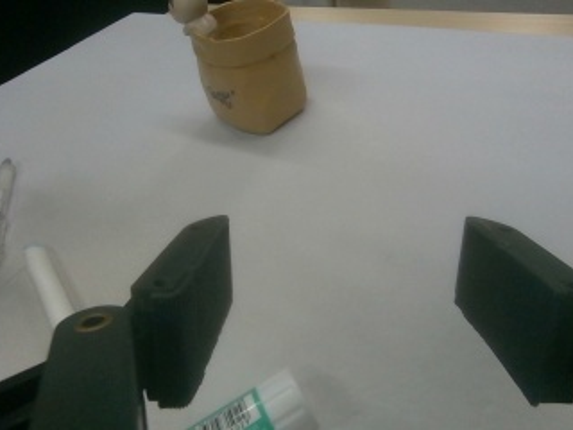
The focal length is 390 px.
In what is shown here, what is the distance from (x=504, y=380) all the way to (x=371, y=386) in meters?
0.053

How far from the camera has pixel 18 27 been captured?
30.96 inches

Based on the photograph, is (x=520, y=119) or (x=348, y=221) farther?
(x=520, y=119)

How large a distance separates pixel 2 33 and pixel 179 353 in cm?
95.0

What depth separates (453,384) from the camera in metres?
0.154

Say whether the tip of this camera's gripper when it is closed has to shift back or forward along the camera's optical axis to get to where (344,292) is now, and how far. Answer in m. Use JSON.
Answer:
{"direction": "forward", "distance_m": 0.084}

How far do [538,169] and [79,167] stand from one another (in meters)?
0.341

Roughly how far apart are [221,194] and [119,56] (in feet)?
1.108

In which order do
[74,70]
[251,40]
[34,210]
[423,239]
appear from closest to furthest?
[423,239] → [251,40] → [34,210] → [74,70]

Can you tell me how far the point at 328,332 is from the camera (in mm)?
183

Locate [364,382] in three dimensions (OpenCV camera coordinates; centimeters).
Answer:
(3.3, 7.1, 16.3)

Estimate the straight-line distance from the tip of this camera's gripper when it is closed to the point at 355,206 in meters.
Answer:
0.126

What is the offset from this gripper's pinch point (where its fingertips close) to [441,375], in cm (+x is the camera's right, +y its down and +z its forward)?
(4.9, 6.0, 4.6)

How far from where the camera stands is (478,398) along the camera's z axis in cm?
14.9

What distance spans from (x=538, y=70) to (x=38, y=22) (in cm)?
90.2

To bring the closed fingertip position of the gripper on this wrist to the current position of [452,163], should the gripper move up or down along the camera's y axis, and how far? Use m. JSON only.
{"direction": "up", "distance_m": 0.039}

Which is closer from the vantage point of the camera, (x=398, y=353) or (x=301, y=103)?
(x=398, y=353)

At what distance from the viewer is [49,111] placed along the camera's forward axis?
42.3cm

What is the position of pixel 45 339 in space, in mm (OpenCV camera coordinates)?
(-129, 67, 217)

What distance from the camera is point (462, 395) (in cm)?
15.1

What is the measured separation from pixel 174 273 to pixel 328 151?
218mm

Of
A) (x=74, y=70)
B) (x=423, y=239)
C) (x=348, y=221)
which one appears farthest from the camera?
(x=74, y=70)

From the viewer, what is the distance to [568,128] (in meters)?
0.242

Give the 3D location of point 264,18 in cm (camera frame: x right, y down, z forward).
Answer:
(-1.7, -15.2, 30.3)

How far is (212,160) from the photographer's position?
30.2 cm

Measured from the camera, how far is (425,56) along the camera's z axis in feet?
1.133

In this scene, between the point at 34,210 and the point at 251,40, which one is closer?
the point at 251,40
